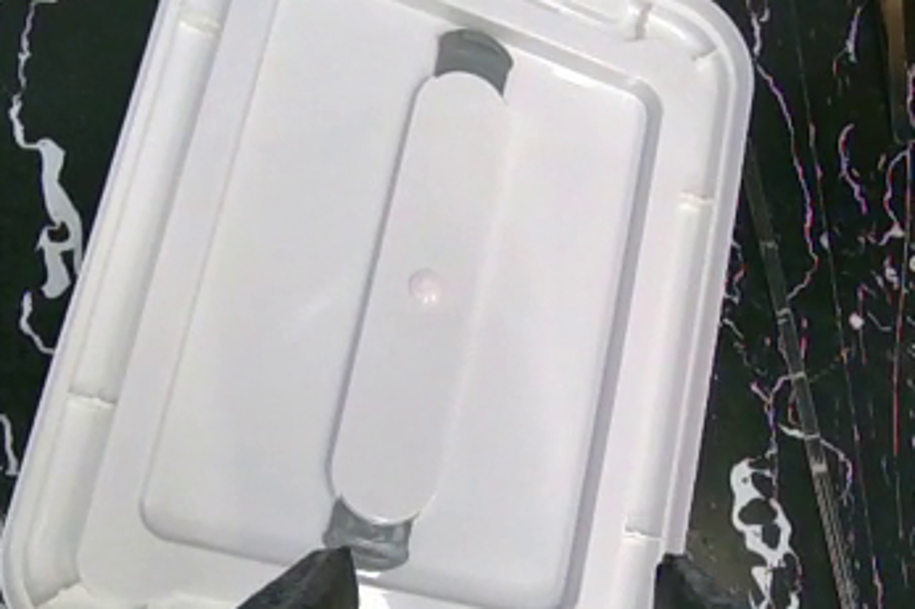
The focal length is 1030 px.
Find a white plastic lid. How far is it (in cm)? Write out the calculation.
Position in the image: (394, 315)
Opposite edges: (95, 227), (714, 345)
Size in pixels = sqrt((714 - 95)^2 + (345 - 227)^2) = 630 px
True size: about 21.8 cm
Distance from the camera = focal length * true size / size in pixels = 1030 * 21.8 / 630 = 35.6 cm
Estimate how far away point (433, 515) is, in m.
0.355
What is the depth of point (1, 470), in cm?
31.3
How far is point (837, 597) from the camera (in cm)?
41.2
